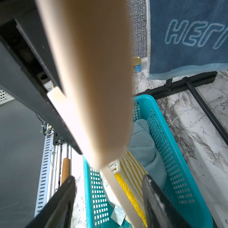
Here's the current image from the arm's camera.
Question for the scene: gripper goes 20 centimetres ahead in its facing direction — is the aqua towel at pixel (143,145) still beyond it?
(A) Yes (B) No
(A)
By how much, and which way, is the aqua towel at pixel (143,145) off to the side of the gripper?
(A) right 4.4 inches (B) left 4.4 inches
(A)
